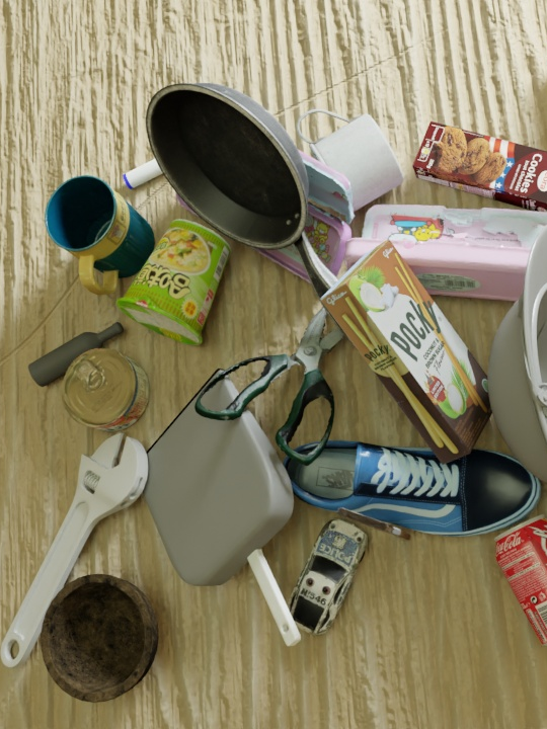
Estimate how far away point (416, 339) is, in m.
0.83
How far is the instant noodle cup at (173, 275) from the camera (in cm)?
98.1
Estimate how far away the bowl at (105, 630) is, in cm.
93.5
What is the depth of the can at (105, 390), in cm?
100.0
